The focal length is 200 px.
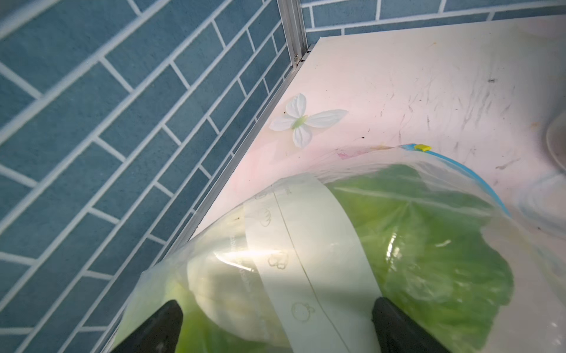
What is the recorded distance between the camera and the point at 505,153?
0.192m

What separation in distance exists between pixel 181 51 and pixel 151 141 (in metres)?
0.126

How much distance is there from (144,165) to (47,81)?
4.47 inches

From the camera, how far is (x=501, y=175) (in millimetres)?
184

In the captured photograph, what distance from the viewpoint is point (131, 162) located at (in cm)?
25.7

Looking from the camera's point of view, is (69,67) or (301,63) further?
(301,63)

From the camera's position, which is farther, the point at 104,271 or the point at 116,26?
the point at 104,271

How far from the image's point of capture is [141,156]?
0.266 m

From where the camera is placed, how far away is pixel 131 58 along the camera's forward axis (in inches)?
9.14

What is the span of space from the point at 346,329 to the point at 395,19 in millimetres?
441

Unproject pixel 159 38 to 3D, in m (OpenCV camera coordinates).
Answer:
(-0.149, -0.180, 0.253)

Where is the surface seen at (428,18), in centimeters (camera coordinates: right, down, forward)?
(23.9, -25.2, 31.3)

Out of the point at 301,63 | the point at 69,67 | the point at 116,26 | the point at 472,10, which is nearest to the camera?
the point at 69,67

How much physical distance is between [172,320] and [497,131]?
0.316 m

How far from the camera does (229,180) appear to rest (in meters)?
0.287

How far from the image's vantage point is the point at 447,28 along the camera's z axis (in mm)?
305

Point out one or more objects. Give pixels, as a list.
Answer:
- white stalk (220,284)

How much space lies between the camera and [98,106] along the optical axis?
8.59 inches
